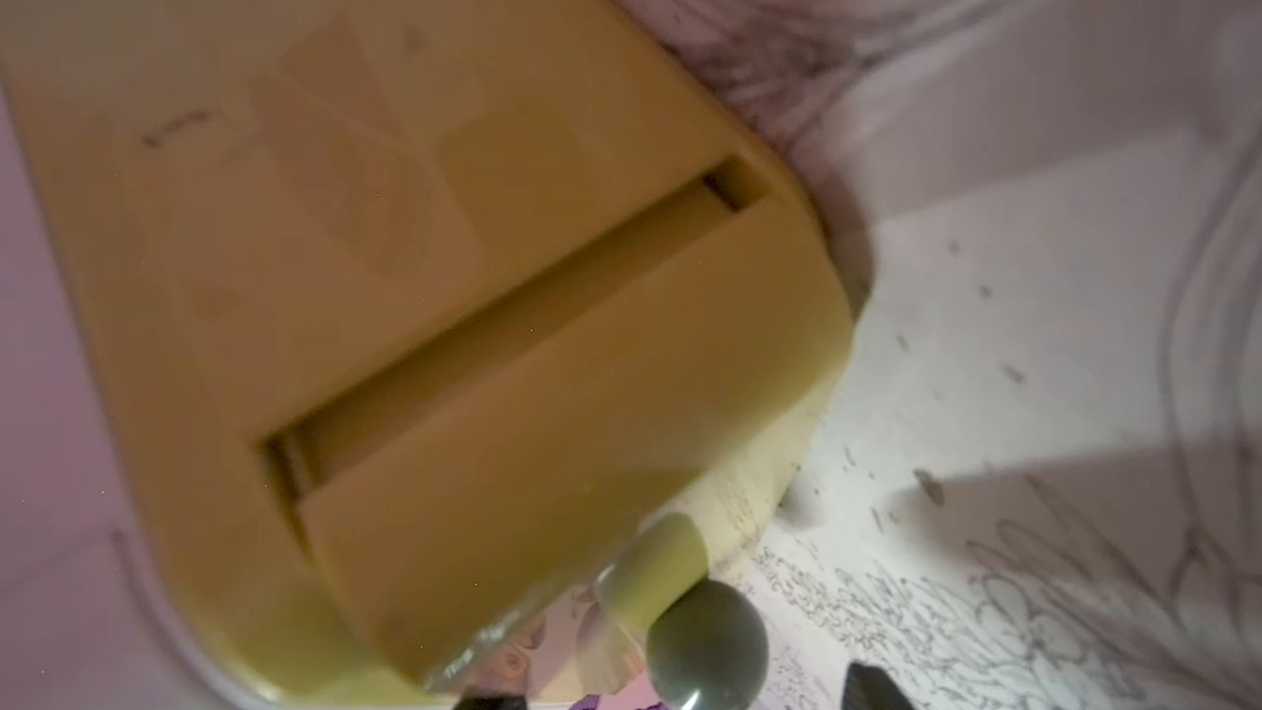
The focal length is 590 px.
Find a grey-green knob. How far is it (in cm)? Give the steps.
Position in the image: (708, 643)
Opposite edges: (662, 700), (757, 613)
Size in the image = √((757 − 662)² + (700 − 613)²) = 129 px
Real size ≈ 2.8 cm
Depth = focal length × real size ÷ size in the image = 590 × 2.8 ÷ 129 = 12.8 cm
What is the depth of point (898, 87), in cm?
5.7
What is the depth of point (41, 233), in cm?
6.7
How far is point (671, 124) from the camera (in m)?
0.076
